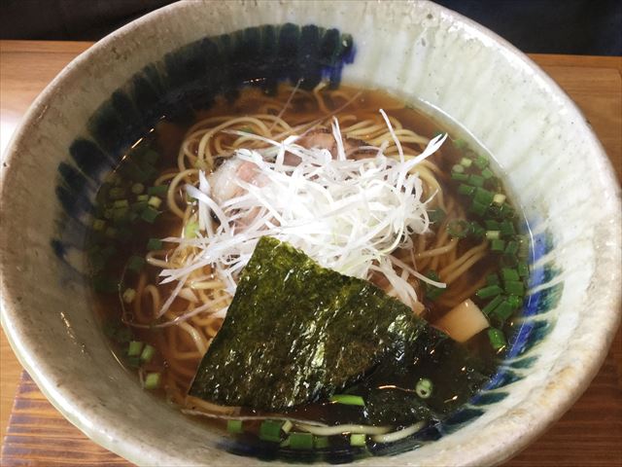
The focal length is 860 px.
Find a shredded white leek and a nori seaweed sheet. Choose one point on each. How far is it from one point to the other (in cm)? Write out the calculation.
Shredded white leek: pixel (312, 211), depth ≈ 29.7 cm
Nori seaweed sheet: pixel (298, 334), depth ≈ 27.1 cm
Gap across the image ≈ 4.0 cm
Depth gap = 29.7 - 27.1 = 2.6 cm
Total distance = √(gap across the image² + depth gap²) = √(4.0² + 2.6²) = 4.8 cm
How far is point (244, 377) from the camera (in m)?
0.266
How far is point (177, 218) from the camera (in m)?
0.316
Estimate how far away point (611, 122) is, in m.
0.360
